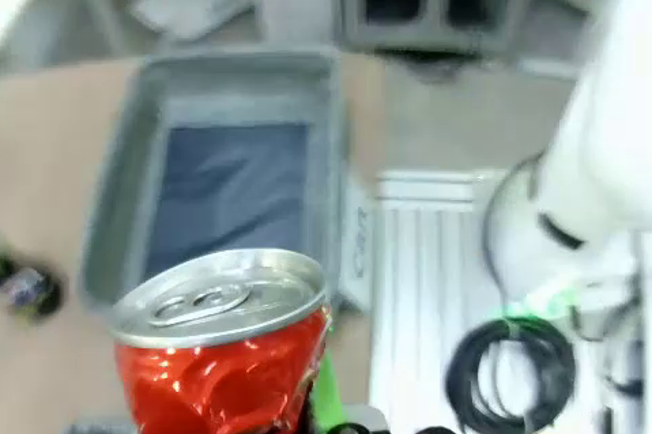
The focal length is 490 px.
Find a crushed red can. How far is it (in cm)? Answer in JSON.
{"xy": [219, 338], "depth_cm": 11.3}
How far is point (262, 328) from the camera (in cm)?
11.5
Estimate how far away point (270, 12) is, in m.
1.580
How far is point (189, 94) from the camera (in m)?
0.546
